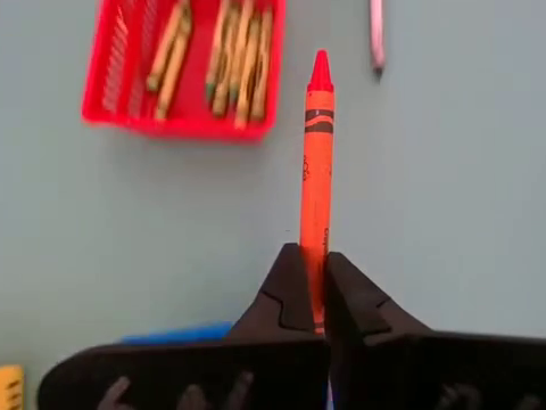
1. what depth is the orange-red crayon @ (316, 171) at
(in centimeters) Roughly is fine. Say it as you would aloud.
ten centimetres
2. How far does the surface at (149, 44) lie from the point of view of this shot (centimeters)? Roughly is fine. Say it as you would aloud.
twenty-eight centimetres
3. Depth of the surface at (463, 52) from the viewer (centimeters)? Roughly is fine. Say it as you would aloud.
twenty-eight centimetres
4. What's the camera's distance to the surface at (238, 137) (centimeters)? Roughly is fine. Say it as you would aloud.
twenty-seven centimetres
5. Please determine how far apart the surface at (309, 167) and the surface at (414, 170) are. (in centimeters) Roughly is fine. Say it as you would aloud.
nineteen centimetres
6. Is the surface at (388, 327) less than 2.8 centimetres away from where the picture was taken? True or false?
false
